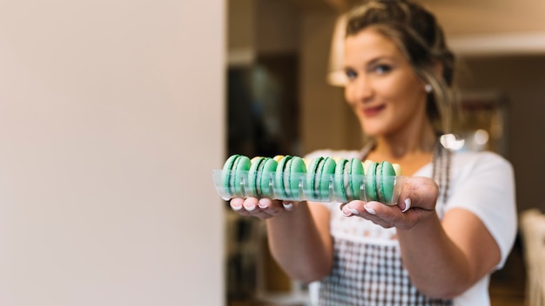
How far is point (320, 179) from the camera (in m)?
0.601
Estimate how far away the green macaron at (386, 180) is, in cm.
58.8
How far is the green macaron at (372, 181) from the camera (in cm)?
58.8
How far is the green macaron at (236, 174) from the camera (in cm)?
62.3
